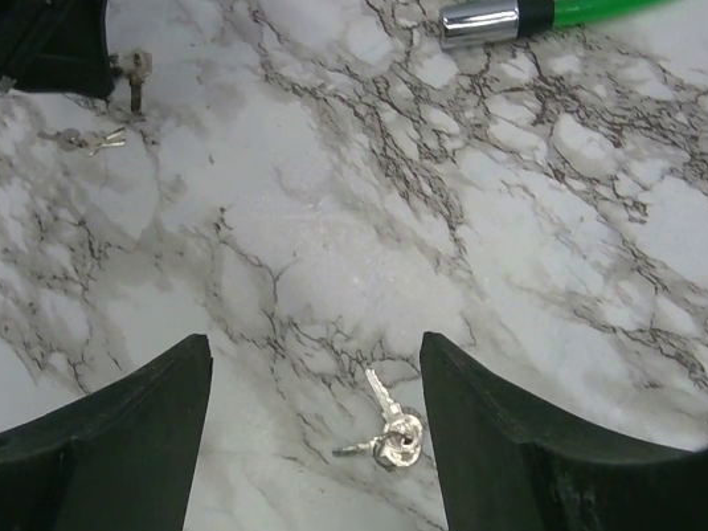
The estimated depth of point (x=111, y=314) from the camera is 298 millimetres.
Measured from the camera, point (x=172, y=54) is 328 millimetres away.
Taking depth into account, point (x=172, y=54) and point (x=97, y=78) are 53 millimetres apart.
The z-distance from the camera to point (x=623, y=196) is 267 millimetres.
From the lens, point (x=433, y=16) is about 305 millimetres away.
